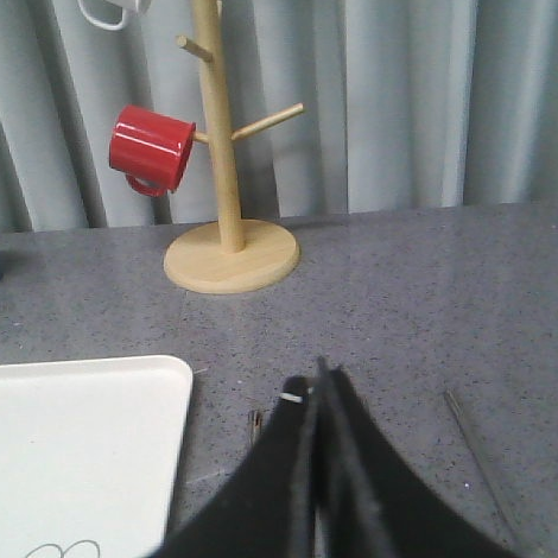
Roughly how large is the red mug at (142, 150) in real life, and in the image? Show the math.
Physical size: about 7.1 cm
Opposite edges: (111, 141), (186, 164)
Size in the image = sqrt((186 - 111)^2 + (164 - 141)^2) = 78 px
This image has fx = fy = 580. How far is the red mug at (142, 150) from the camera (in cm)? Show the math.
Distance from the camera = focal length * physical size / size in the image = 580 * 7.1 / 78 = 52.8 cm
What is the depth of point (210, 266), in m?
0.616
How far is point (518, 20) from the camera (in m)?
0.649
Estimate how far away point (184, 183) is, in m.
0.718
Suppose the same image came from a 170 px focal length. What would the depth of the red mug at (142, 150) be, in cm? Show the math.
Distance from the camera = focal length * physical size / size in the image = 170 * 7.1 / 78 = 15.5 cm
